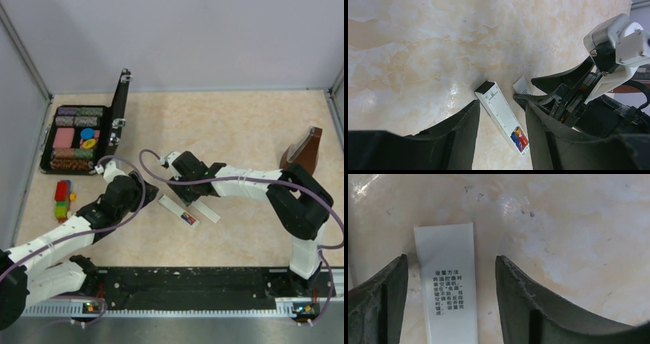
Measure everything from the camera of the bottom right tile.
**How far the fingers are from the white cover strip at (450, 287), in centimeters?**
~1.7 cm

